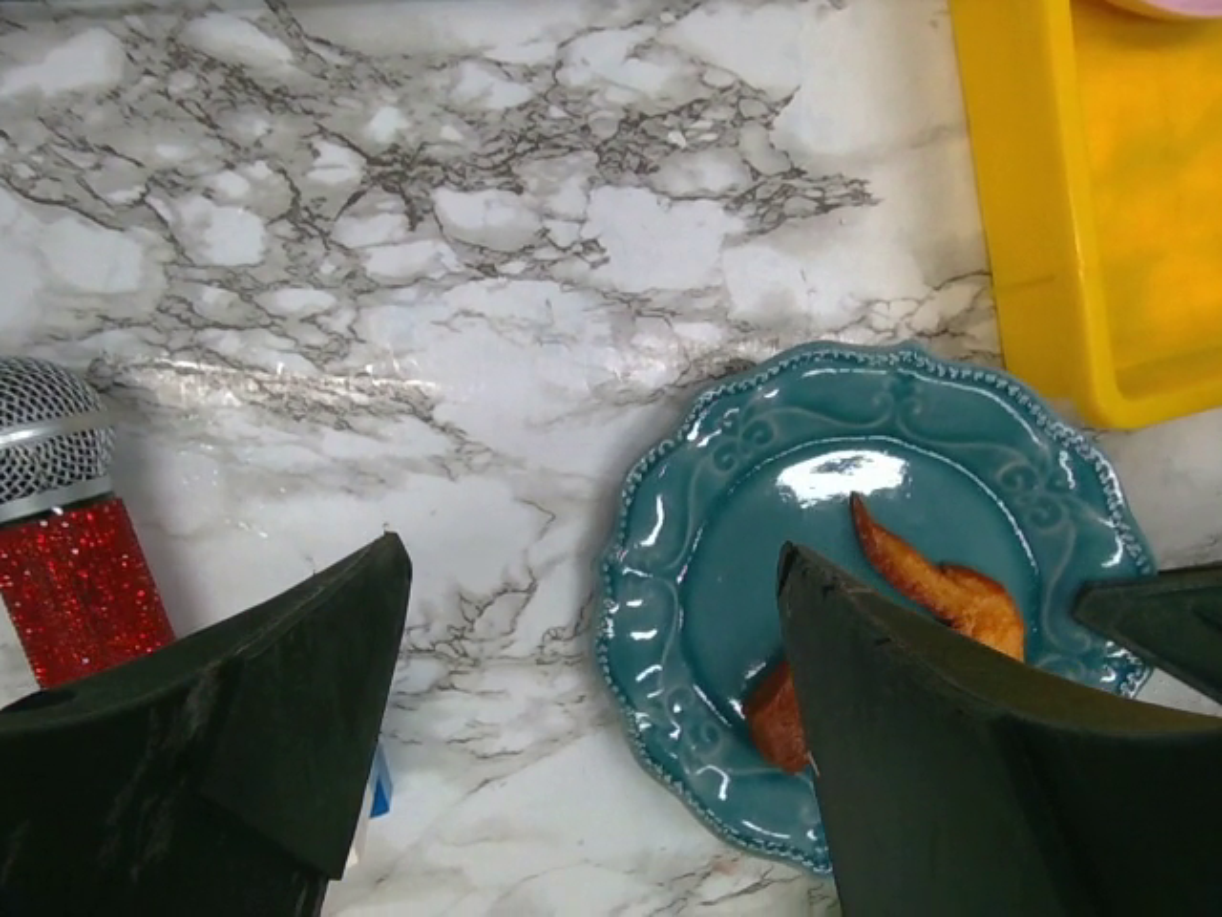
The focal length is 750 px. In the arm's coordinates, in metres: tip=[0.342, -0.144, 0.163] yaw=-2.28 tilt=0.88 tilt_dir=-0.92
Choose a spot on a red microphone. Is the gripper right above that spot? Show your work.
Red microphone: pixel (67, 574)
Spot straight below the gripper: (508, 506)
Gap right in the picture ≈ -0.137 m
Gap up in the picture ≈ -0.015 m
Picture right, in the arm's axes = (cos(yaw), sin(yaw)) = (cos(-2.28), sin(-2.28)) = (-0.651, -0.759)
Picture up, in the arm's axes = (-sin(yaw), cos(yaw)) = (0.759, -0.651)
Move = gap right × picture right + gap up × picture up = -0.137 × (-0.651, -0.759) + (-0.015) × (0.759, -0.651) = (0.078, 0.114) m
Target = tip + move = (0.342, -0.144) + (0.078, 0.114) = (0.420, -0.030) m
Distance to move = √(0.078² + 0.114²) = 0.138 m
Lined up (within 0.02 m)? 0.138 ≥ 0.02, so no
